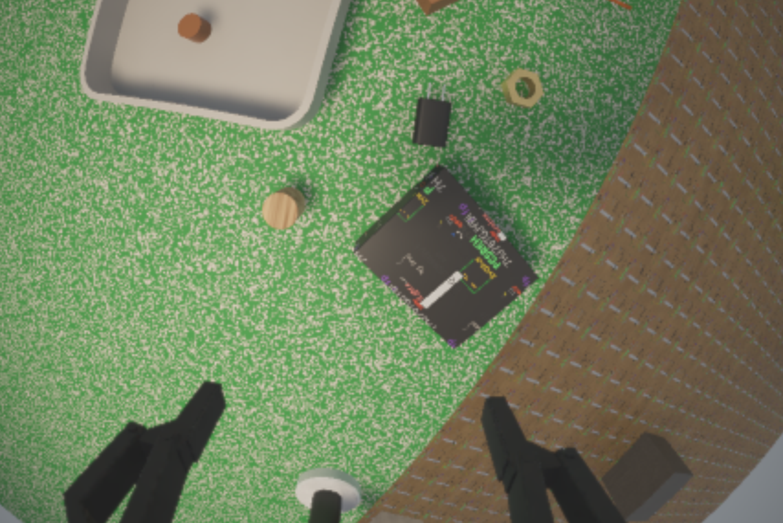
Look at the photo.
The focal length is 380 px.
In the gripper frame, the vertical correction needed to align with the tray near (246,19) is 0.209 meters up.
In the wrist camera view, aligning the jaws with the nut takes a move of 0.143 meters to the right and 0.148 meters up.
The gripper's remaining advance to be level with the cylinder near (195,28) is 0.206 meters.
Laterally, the charger lies away from the gripper tips by 0.052 meters to the right.
The sideways and vertical offset from the gripper's axis to the cylinder near (283,208) is 0.073 meters to the left and 0.035 meters up.
Compared with the fingertips, pixel (270,125) sits off to the side by 0.078 meters to the left.
